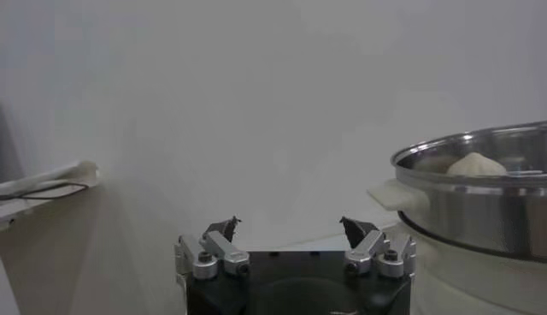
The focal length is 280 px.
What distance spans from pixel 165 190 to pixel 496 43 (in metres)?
0.84

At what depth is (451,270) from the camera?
299 millimetres

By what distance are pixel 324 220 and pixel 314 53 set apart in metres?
0.40

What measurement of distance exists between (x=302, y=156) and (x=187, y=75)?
32.5 cm

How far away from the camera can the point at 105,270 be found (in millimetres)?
737

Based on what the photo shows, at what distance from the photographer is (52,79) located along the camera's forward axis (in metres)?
0.66

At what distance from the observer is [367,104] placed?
650mm

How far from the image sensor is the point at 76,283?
0.74 meters

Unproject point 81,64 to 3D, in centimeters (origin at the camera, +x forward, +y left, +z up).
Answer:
(64.9, 45.1, 21.9)

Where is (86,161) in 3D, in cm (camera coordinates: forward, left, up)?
(63.6, 42.9, -0.6)

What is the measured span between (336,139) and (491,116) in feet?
1.19

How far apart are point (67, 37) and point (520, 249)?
0.87 metres

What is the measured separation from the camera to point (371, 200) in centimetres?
69.1

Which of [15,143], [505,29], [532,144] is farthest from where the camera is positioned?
[15,143]

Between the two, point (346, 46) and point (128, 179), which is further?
point (128, 179)

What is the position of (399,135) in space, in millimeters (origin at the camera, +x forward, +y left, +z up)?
(662, -295, 54)

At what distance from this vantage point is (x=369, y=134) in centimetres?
66.2

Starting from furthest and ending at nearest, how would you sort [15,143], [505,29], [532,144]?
[15,143] > [505,29] > [532,144]

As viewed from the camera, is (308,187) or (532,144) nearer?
(532,144)

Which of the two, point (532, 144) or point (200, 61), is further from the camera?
point (200, 61)

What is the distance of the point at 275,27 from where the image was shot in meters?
0.63

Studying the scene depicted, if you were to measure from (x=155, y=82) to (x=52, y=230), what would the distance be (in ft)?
1.56

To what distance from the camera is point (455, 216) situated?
27.3 centimetres
